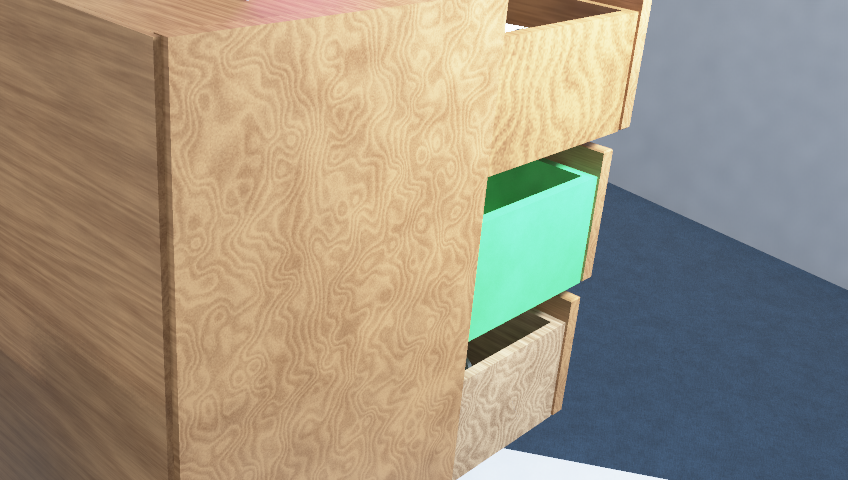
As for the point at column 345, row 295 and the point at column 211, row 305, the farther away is the point at column 345, row 295.
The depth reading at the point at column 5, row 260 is fifty-one centimetres.
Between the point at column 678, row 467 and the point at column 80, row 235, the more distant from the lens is the point at column 678, row 467.
